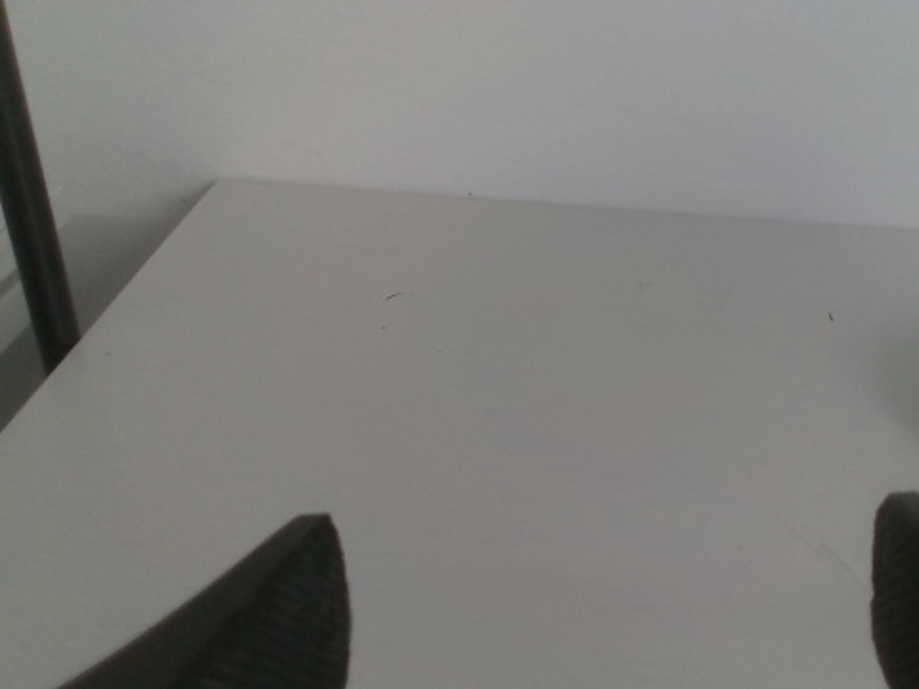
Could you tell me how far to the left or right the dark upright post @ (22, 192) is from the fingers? Left: 0.280 m.
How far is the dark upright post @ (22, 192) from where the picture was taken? 0.426 m.
